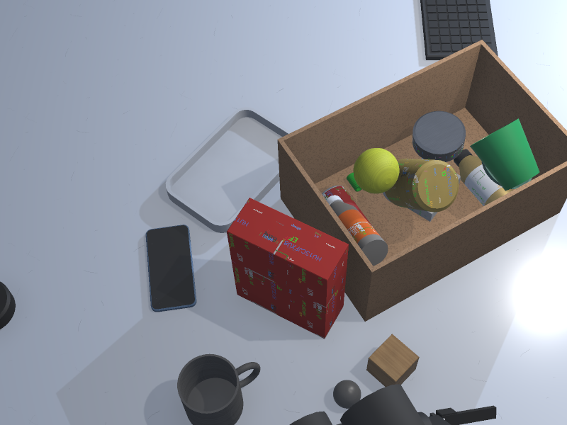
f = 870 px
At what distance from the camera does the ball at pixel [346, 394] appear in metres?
1.2
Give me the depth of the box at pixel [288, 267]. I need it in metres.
1.2
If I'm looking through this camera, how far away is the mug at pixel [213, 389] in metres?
1.3
